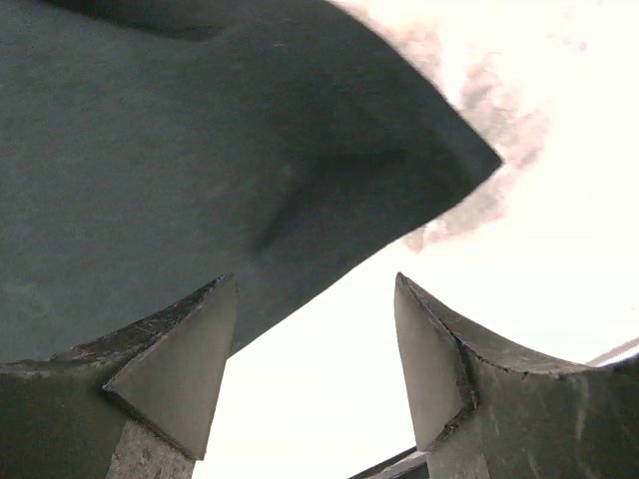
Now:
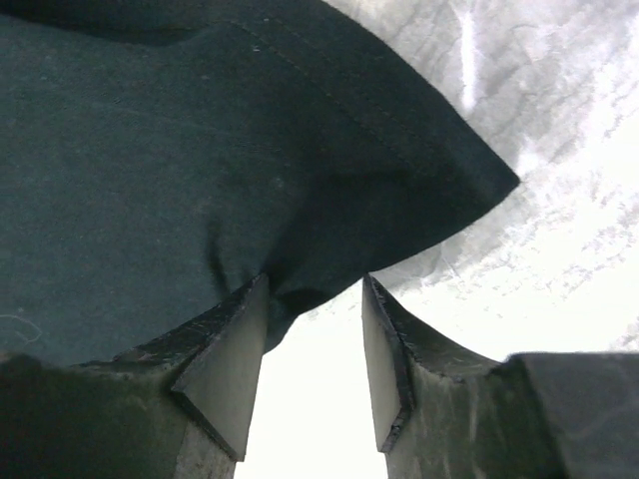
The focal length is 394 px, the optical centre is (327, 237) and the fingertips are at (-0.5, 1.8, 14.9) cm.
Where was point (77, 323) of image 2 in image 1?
[85, 301]
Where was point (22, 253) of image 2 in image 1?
[39, 230]
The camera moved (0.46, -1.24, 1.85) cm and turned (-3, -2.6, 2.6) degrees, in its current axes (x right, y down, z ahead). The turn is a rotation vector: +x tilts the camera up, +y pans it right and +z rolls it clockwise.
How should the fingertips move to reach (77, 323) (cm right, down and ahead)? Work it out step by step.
In image 1: (85, 301)
Lens distortion: small
Without the rotation = (85, 301) rotated by (3, 2.6, -2.6) degrees = (113, 289)
Shift in x = 113 - 77 = 36 px
Pixels from centre = 113 - 327 = -214 px
Depth = (focal length × move right - pixels from centre × move ahead) / shift = (394 × 0.46 - (-214) × 1.85) / 36 = (181.24 - (-395.9)) / 36 = 577.14 / 36 = 16.0 cm
Right of the camera ≈ -10.3 cm
Down from the camera ≈ 3.6 cm
From the fingertips = (right, down, depth) - fingertips = (-10.3, 3.6, 16.0) - (-0.5, 1.8, 14.9) = (-9.8, 1.8, 1.1) cm
Is that point where the fingertips would close? no
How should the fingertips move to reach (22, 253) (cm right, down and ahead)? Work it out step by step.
In image 1: (39, 230)
Lens distortion: small
Without the rotation = (39, 230) rotated by (3, 2.6, -2.6) degrees = (65, 222)
Shift in x = 65 - 22 = 43 px
Pixels from centre = 65 - 327 = -262 px
Depth = (focal length × move right - pixels from centre × move ahead) / shift = (394 × 0.46 - (-262) × 1.85) / 43 = (181.24 - (-484.7)) / 43 = 665.94 / 43 = 15.5 cm
Right of the camera ≈ -12.2 cm
Down from the camera ≈ 0.7 cm
From the fingertips = (right, down, depth) - fingertips = (-12.2, 0.7, 15.5) - (-0.5, 1.8, 14.9) = (-11.7, -1.1, 0.6) cm
Is that point where the fingertips would close? no
